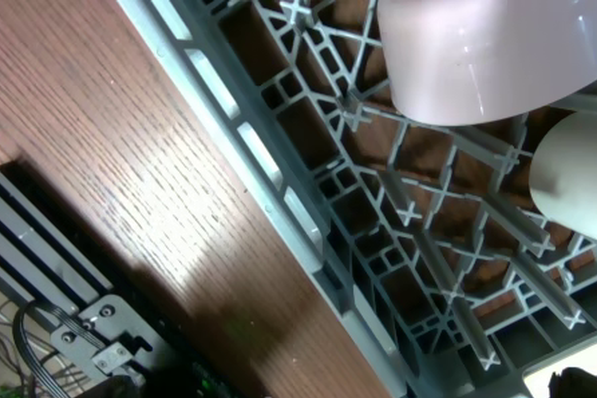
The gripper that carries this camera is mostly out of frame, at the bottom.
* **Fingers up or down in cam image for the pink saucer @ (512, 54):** up
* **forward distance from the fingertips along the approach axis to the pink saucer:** 9.9 cm
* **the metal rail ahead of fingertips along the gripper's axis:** 18.8 cm
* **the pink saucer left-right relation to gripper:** right
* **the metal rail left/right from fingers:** 21.4 cm left
